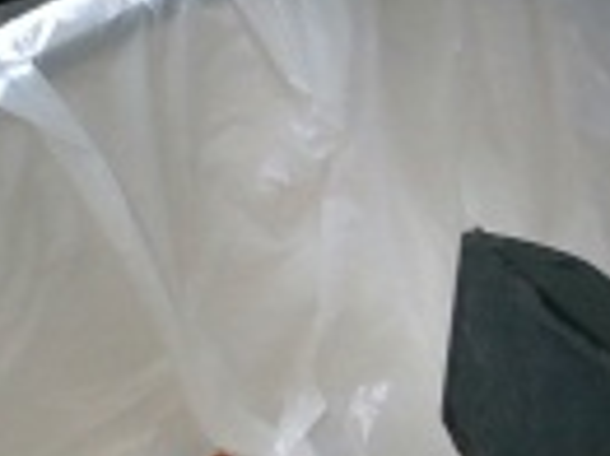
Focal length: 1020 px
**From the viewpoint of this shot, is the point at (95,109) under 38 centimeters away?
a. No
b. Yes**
b

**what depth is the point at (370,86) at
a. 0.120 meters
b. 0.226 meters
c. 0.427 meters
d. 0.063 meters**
b

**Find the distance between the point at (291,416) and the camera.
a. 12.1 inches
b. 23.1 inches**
a

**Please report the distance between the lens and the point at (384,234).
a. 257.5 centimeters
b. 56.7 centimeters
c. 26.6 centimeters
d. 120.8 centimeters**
c

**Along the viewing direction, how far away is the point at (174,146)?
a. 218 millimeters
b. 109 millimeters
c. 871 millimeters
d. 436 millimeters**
a

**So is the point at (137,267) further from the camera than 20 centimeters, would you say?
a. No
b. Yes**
b

